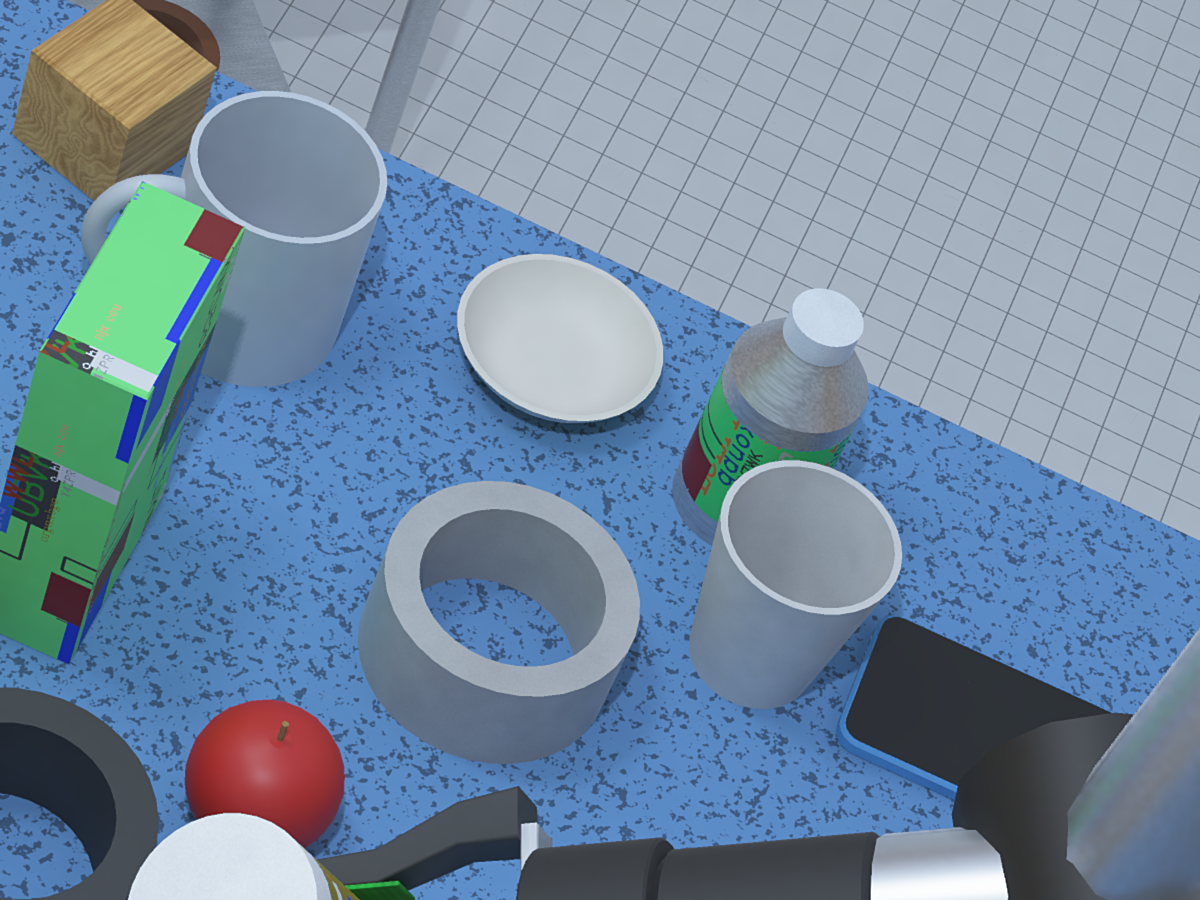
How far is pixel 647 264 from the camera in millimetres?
3036

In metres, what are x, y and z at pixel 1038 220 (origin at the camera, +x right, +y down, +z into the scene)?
(0.338, -0.177, 3.173)

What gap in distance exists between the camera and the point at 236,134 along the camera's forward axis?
1698 mm

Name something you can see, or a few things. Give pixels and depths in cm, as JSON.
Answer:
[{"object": "block", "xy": [112, 97], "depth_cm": 171.4}]

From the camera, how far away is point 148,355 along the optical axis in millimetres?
1486

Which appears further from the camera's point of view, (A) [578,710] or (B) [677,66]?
(B) [677,66]

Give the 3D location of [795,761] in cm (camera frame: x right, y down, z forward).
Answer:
(7.9, 12.6, 166.8)

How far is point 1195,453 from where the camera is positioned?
3067 mm

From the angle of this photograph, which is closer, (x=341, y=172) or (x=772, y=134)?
(x=341, y=172)

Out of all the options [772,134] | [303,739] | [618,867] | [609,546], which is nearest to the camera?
[618,867]

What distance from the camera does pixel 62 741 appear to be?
1.526m

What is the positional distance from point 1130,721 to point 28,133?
0.689 m

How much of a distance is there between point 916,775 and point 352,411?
0.915ft

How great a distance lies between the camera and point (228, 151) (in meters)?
1.705

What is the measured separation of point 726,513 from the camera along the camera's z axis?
5.339 ft

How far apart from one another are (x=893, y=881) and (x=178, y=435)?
46.5cm

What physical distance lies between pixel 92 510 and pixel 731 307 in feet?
5.035

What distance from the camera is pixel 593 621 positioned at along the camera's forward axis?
1.646 meters
